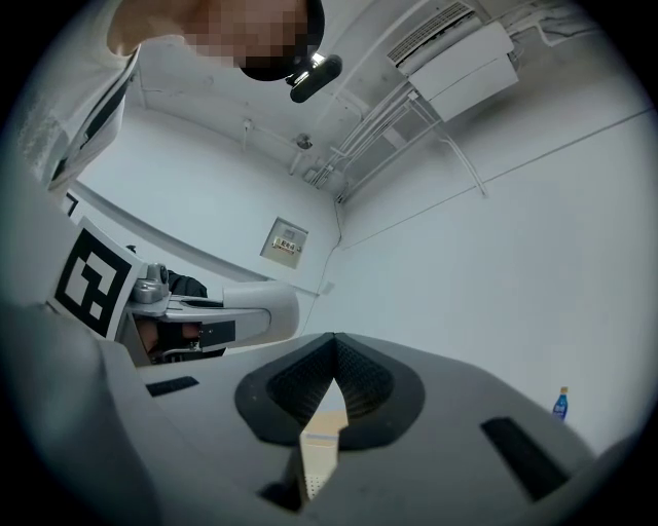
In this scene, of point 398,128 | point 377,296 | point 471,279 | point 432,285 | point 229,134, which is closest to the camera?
point 471,279

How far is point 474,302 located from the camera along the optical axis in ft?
2.038

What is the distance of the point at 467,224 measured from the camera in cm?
78.7

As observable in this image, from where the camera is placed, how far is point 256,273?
5.336ft

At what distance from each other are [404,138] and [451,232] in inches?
55.29

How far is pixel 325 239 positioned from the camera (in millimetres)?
2191

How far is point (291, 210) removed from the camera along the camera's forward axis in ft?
6.578

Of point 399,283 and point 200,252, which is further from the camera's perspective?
point 200,252

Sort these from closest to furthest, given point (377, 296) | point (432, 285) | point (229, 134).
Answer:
point (432, 285)
point (377, 296)
point (229, 134)

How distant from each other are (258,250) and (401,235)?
4.928ft

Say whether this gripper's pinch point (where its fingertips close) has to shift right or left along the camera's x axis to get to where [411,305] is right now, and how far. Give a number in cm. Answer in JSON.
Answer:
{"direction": "right", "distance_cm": 54.1}

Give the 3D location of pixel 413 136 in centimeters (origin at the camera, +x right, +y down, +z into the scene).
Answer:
(96.4, -146.5, 140.4)

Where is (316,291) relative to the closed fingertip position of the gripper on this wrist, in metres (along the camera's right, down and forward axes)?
(-0.188, 0.335, 1.851)

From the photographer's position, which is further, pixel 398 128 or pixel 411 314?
pixel 398 128

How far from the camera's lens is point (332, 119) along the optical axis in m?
1.476

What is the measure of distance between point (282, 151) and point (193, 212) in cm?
140.3

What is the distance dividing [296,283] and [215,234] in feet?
3.542

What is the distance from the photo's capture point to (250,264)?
1605 mm

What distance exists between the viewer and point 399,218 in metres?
1.368

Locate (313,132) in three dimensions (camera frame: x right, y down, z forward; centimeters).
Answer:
(-23.4, -164.2, 163.7)

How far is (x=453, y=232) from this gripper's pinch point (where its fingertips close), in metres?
1.129

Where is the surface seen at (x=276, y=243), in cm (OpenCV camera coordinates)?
(-67.6, -20.8, 183.2)

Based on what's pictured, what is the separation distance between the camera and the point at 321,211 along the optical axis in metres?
2.263

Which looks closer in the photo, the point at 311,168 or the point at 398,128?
the point at 398,128

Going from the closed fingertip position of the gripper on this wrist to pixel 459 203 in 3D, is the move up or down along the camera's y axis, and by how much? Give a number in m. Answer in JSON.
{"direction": "up", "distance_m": 0.452}

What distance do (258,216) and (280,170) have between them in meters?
0.852

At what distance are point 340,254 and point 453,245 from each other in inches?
55.62
